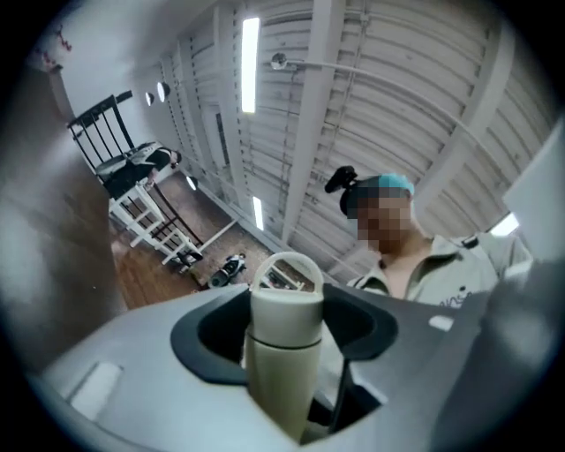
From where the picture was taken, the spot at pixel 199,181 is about 191 inches away.
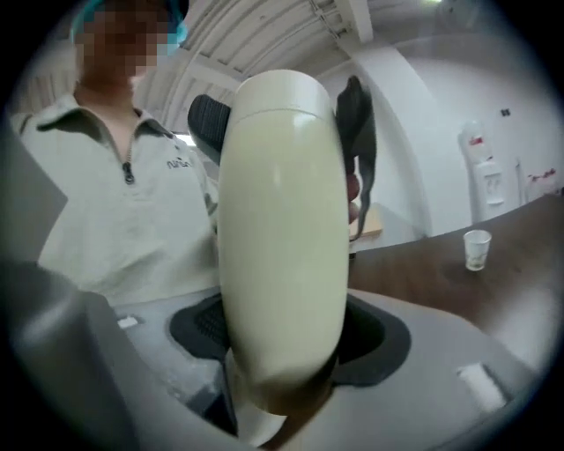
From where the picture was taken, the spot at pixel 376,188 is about 56 inches away.
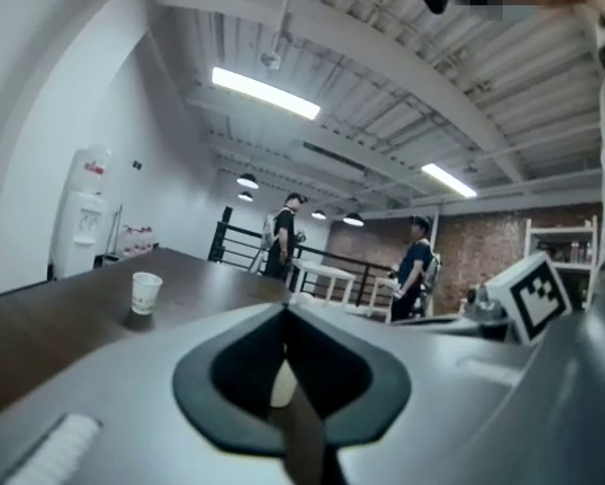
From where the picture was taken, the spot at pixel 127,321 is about 13 inches away.
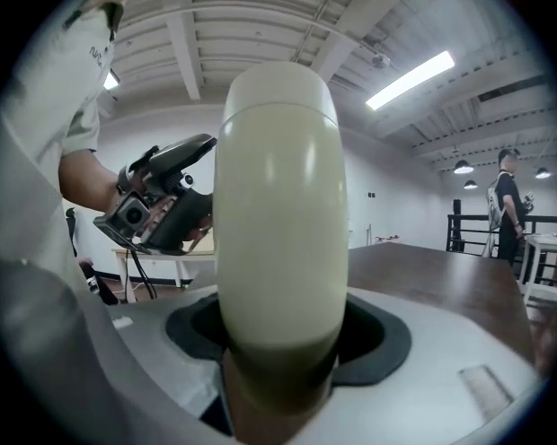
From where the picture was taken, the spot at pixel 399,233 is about 98 inches away.
